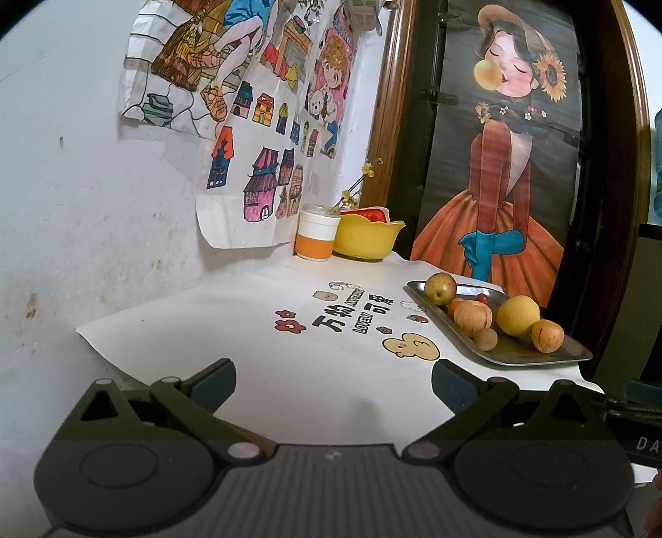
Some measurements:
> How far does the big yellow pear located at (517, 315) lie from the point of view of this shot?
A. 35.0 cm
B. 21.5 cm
A
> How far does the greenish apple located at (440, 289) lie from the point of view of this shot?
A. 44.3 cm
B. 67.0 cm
A
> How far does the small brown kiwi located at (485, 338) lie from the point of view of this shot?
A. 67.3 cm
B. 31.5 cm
B
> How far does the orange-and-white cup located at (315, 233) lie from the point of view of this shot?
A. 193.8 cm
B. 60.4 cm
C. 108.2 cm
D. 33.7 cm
B
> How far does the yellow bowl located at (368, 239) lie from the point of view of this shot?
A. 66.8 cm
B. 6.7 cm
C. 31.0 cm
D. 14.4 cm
A
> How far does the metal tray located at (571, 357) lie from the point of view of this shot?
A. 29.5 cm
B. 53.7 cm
A
